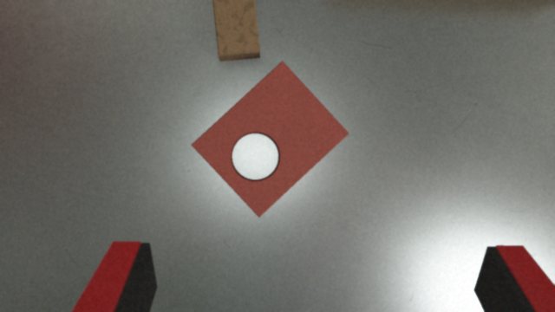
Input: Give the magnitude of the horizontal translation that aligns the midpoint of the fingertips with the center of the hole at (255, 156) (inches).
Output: 1.2
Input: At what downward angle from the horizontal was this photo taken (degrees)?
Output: 87
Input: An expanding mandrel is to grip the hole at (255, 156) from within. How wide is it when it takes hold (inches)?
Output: 1.0
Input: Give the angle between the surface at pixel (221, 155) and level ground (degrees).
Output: 0
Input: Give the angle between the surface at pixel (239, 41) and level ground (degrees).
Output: 0
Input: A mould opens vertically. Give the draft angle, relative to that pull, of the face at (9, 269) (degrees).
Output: 90
